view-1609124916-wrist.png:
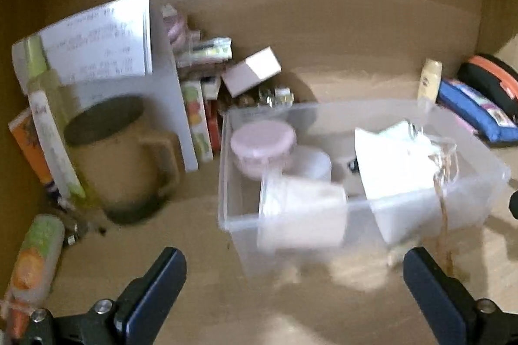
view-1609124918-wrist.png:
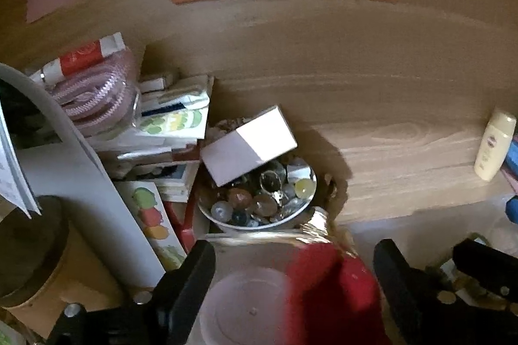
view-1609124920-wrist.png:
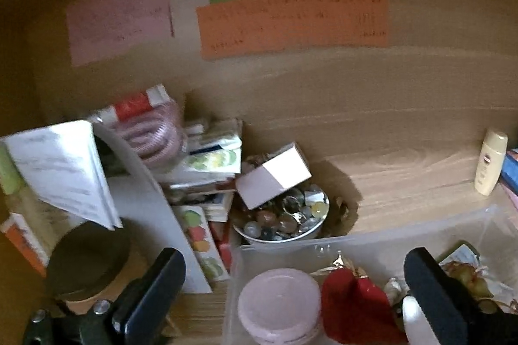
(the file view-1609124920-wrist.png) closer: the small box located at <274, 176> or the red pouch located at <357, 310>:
the red pouch
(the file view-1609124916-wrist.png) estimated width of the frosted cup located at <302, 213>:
60 mm
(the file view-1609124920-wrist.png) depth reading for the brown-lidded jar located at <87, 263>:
148 mm
